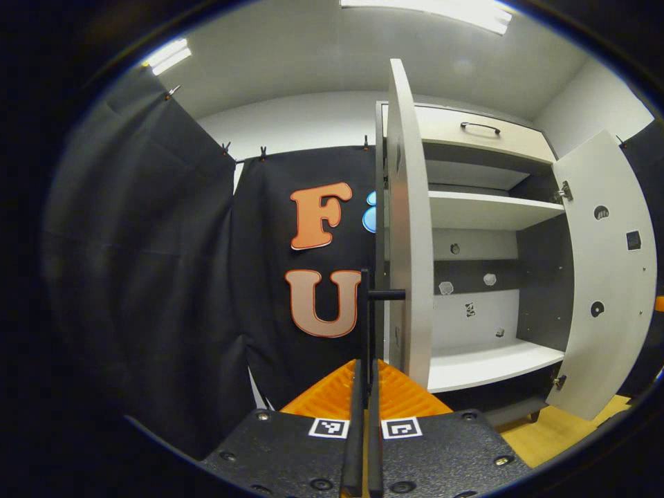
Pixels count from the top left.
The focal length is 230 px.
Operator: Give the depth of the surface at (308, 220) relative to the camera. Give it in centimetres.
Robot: about 34.0 centimetres
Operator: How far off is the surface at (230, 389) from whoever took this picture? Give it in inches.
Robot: about 11.4 inches
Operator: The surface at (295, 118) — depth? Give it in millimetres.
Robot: about 465 millimetres
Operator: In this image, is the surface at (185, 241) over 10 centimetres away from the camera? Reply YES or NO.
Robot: YES
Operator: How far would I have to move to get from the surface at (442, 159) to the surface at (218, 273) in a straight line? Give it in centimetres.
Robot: about 36.3 centimetres
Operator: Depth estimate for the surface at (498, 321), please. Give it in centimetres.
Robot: about 22.0 centimetres
